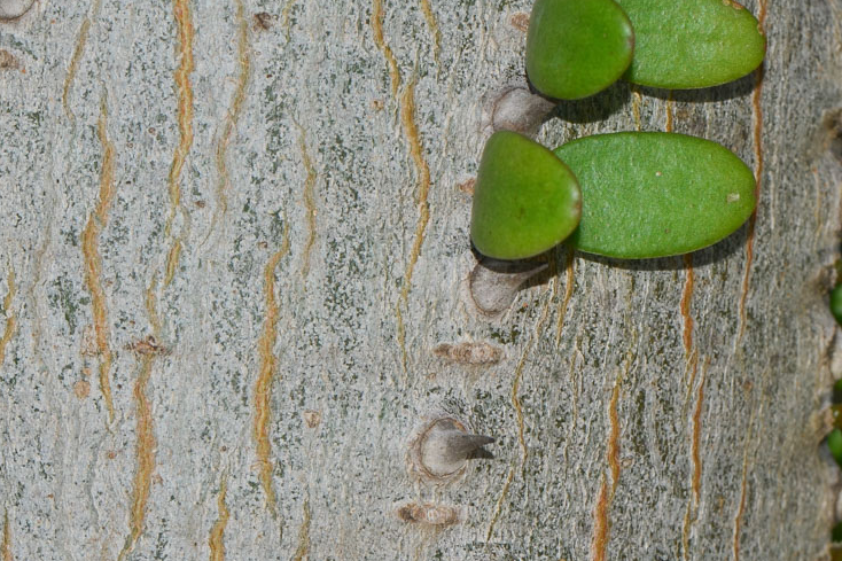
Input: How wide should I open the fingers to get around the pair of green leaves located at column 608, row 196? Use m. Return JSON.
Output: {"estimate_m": 0.014}
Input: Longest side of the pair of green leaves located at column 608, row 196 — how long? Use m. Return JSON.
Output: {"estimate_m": 0.033}
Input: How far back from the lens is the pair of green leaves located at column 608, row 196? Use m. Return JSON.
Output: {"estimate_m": 0.227}
